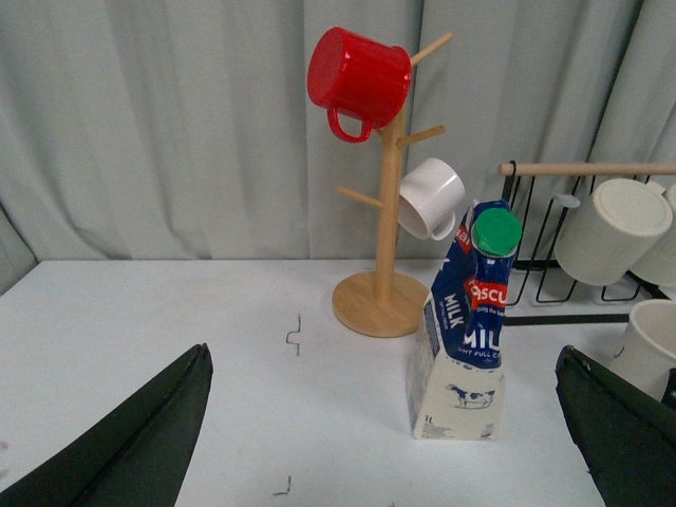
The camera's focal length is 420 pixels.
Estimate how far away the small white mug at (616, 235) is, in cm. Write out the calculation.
Real size ≈ 7.6 cm
Edge pixels: (584, 203), (639, 257)
Apparent size = sqrt((639 - 584)^2 + (257 - 203)^2) = 77 px
Distance from the camera = focal length * real size / apparent size = 420 * 7.6 / 77 = 41.5 cm
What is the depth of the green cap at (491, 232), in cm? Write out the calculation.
Real size ≈ 3.0 cm
Edge pixels: (472, 232), (521, 232)
Apparent size = 521 - 472 = 49 px
Distance from the camera = focal length * real size / apparent size = 420 * 3.0 / 49 = 25.7 cm
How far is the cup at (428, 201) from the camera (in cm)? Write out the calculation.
Real size ≈ 8.9 cm
Edge pixels: (417, 236), (441, 161)
Apparent size = sqrt((441 - 417)^2 + (236 - 161)^2) = 79 px
Distance from the camera = focal length * real size / apparent size = 420 * 8.9 / 79 = 47.3 cm
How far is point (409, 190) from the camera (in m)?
0.451
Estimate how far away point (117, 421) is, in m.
0.072
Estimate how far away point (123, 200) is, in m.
0.544
